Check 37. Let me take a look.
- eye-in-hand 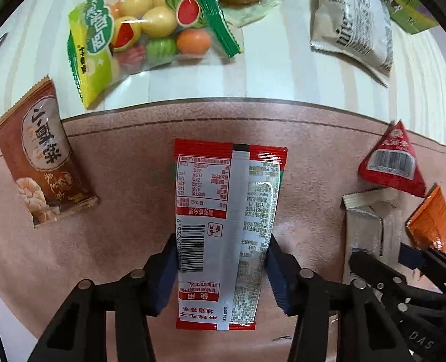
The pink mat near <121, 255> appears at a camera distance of 13.3 centimetres.
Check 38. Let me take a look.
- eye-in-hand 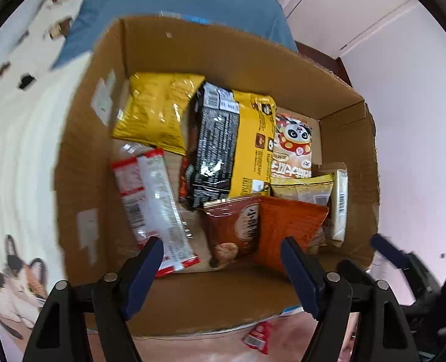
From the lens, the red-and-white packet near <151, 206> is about 18.8 centimetres away.
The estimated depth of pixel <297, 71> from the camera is 18.6 centimetres.
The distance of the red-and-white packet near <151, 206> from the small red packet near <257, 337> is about 28.1 centimetres.
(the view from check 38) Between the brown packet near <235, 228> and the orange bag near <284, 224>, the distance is 5.5 centimetres.
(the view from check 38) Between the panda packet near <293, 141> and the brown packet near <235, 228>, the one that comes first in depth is the brown packet.
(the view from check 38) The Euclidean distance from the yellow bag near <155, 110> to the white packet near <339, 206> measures 25.5 centimetres.
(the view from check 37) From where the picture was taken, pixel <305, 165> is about 12.7 centimetres away.
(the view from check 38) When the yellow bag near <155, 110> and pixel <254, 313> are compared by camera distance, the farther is the yellow bag near <155, 110>.
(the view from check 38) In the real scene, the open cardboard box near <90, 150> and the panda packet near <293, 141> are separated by 24.2 centimetres, point to point.
